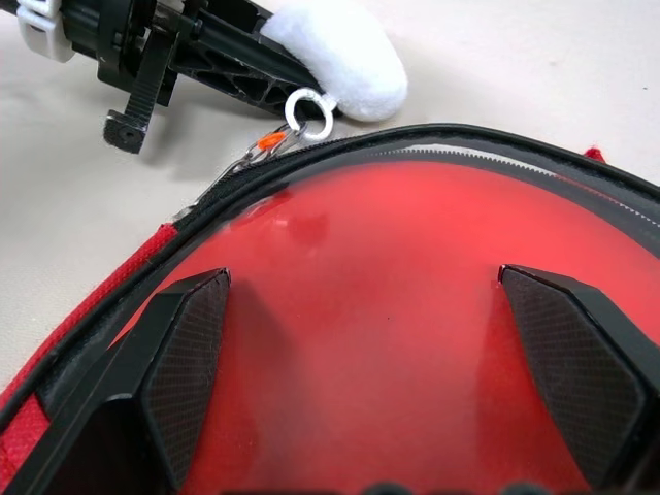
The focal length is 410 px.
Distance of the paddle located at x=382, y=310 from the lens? It's about 10.1 cm away.
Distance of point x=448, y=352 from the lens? It's about 9.4 cm away.
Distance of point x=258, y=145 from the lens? It's about 15.0 cm away.
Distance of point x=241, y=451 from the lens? It's about 8.2 cm away.
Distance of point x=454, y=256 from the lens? It's about 10.9 cm away.
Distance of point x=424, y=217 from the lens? It's about 11.6 cm away.
